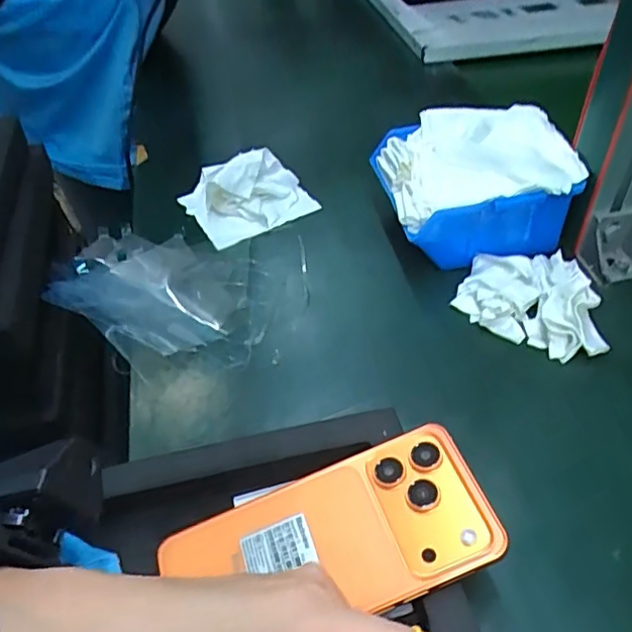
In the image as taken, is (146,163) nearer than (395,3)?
Yes

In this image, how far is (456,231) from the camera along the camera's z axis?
1.424 feet

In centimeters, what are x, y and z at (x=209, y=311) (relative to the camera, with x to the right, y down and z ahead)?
(-8.1, -0.3, 45.4)

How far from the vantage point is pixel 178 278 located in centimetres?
48.2

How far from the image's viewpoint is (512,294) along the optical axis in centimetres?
41.7

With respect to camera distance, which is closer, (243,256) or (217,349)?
(217,349)

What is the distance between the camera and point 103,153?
75.4cm

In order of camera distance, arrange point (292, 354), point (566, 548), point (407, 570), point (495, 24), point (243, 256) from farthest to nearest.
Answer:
point (495, 24), point (243, 256), point (292, 354), point (566, 548), point (407, 570)

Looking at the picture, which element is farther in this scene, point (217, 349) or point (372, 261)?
point (372, 261)

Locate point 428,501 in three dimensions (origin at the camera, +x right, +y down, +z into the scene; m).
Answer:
(0.056, 0.091, 0.295)

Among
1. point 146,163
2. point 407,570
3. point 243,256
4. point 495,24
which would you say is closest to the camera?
point 407,570

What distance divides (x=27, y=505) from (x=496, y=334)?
1.023 ft

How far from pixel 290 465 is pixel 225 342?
130mm

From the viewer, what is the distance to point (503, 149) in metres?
0.449

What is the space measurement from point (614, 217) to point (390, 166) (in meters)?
0.172

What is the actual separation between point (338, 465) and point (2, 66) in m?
0.653

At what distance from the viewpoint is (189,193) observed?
55.5cm

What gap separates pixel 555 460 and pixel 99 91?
0.617 meters

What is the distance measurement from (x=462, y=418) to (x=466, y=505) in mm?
97

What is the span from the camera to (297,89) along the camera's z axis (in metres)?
0.722

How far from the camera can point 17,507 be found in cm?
23.1

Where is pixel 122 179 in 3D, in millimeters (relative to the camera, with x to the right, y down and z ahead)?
(-245, -173, 759)

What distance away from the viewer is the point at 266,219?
51.5 centimetres
